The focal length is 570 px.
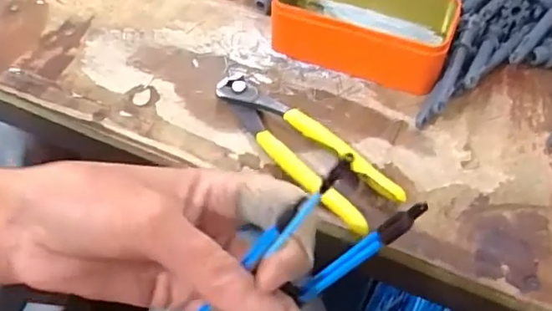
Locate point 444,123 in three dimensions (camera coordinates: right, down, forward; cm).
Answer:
(13.1, -2.5, 44.4)

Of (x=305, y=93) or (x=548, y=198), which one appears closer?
(x=548, y=198)

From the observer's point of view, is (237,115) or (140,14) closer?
(237,115)

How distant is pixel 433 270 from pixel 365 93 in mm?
156

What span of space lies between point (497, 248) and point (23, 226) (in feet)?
0.943

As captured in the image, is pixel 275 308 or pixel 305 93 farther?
pixel 305 93

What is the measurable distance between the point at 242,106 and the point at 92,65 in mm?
136

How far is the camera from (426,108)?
440mm

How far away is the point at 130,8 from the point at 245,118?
173 millimetres

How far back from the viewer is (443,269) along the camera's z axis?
1.219 ft

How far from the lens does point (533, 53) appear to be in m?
0.472

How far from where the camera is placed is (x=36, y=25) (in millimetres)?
498

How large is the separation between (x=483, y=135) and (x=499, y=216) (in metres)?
0.074

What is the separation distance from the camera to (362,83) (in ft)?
1.524

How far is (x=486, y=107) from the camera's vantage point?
0.454m

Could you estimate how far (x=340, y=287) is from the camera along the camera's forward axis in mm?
1009

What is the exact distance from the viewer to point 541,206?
396mm

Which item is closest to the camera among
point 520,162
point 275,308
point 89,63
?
point 275,308

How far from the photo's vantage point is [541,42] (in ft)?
1.539

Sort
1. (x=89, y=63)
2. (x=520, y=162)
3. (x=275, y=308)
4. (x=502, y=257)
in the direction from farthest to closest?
(x=89, y=63) > (x=520, y=162) > (x=502, y=257) > (x=275, y=308)

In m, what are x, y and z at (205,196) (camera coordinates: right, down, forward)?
(-0.031, 0.018, 0.252)

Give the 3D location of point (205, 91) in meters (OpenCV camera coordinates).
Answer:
(-0.057, -0.051, 0.457)

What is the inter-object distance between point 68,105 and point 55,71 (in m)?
0.041
